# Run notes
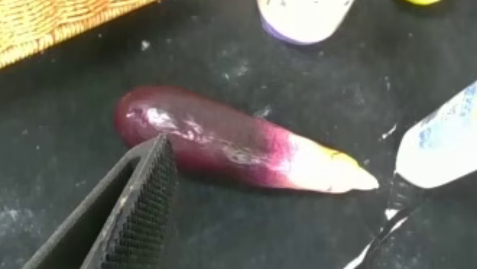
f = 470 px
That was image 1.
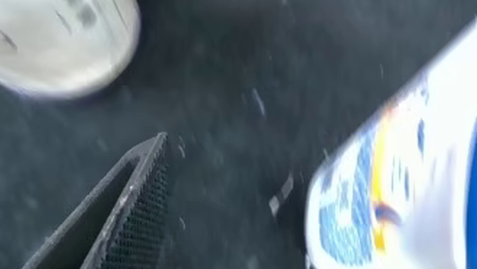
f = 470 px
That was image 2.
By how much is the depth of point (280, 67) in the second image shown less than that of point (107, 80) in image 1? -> 10.0 cm
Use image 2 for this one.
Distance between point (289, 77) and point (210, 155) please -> 5.0 cm
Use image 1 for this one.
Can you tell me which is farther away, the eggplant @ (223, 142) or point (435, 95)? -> point (435, 95)
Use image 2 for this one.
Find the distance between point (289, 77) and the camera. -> 21.1 cm
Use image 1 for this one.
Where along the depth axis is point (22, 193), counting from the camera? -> 27.8 cm
